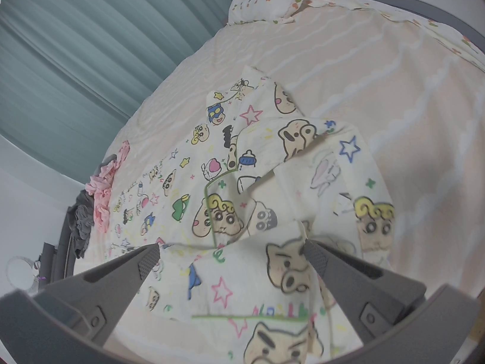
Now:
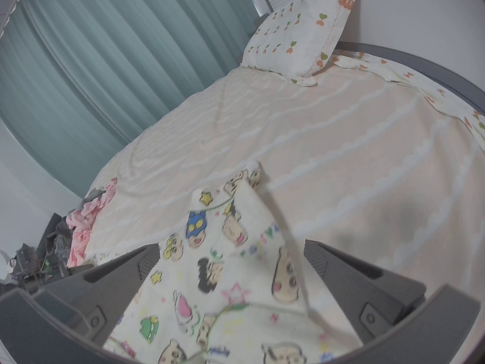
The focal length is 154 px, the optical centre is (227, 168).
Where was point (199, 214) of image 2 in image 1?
[215, 106]
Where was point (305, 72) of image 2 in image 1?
[284, 13]
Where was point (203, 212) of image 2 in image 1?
[219, 104]
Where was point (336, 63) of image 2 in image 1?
[310, 4]
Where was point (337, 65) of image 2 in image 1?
[311, 6]
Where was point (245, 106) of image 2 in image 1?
[237, 46]
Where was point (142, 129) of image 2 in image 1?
[141, 101]
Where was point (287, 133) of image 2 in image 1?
[272, 49]
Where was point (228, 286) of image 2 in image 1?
[245, 110]
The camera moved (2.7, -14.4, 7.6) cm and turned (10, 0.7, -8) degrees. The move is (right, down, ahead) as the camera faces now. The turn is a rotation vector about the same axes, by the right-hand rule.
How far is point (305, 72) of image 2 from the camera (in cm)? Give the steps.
Same point in image 1: (284, 13)
Lens distortion: too large to triangulate
Estimated depth ≈ 36.7 cm
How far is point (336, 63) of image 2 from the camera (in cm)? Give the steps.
Same point in image 1: (310, 4)
Lens distortion: too large to triangulate
Estimated depth ≈ 34.7 cm
